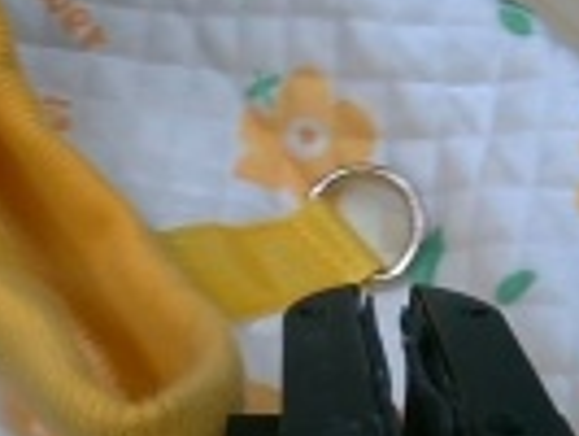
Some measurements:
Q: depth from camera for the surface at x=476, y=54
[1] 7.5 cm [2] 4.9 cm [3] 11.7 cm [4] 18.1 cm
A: 4
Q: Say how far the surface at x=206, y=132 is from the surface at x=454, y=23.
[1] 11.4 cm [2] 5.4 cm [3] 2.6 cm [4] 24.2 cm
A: 2
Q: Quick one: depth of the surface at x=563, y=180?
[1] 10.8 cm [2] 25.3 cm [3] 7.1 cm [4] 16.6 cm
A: 4
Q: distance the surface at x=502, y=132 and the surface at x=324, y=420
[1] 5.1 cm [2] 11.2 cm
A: 2
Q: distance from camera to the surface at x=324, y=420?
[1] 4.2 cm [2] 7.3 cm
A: 2
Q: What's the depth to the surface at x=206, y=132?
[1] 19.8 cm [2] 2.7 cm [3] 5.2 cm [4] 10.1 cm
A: 1
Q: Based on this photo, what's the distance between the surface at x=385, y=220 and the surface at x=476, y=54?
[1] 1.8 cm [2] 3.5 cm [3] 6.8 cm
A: 2
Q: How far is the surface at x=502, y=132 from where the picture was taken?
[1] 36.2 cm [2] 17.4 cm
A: 2
